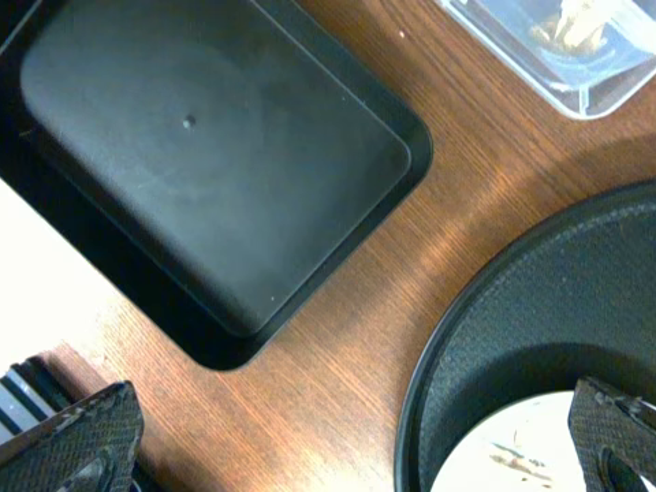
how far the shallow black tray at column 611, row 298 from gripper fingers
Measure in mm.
approximately 239 millimetres
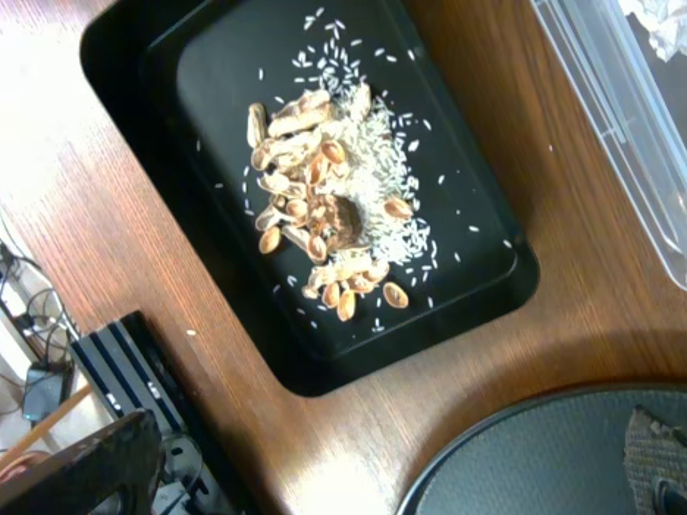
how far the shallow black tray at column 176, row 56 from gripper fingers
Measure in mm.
approximately 313 millimetres
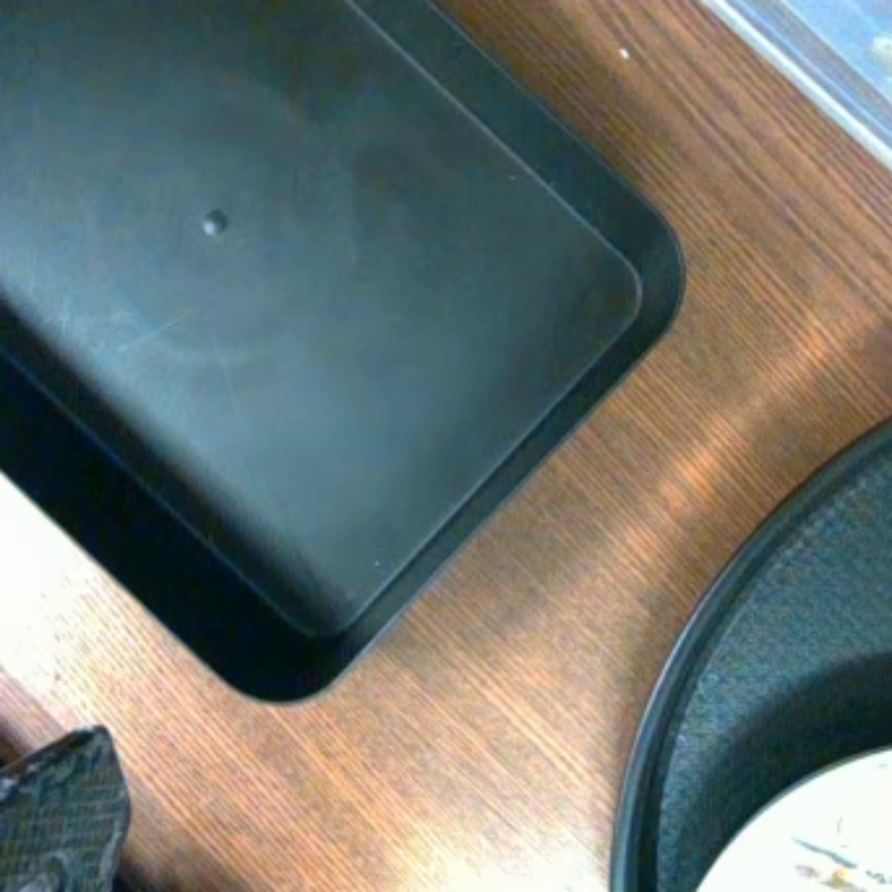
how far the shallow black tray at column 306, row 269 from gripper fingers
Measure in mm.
approximately 223 millimetres
